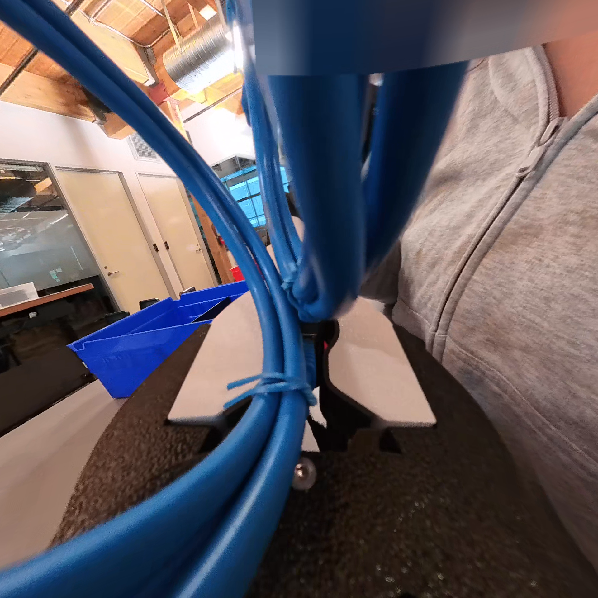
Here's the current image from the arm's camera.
further back: pixel x=16, y=161 or the blue bin at x=145, y=336 = pixel x=16, y=161
pixel x=297, y=281 depth (mm) = 66
pixel x=18, y=109 or pixel x=269, y=157 farther away = pixel x=18, y=109
nearer to lens (pixel x=32, y=355 / pixel x=556, y=312) = pixel x=556, y=312
pixel x=359, y=238 to the blue bin at x=145, y=336 straight line (mm) = 340
sensor-to-pixel x=359, y=238 distance (mm) = 48
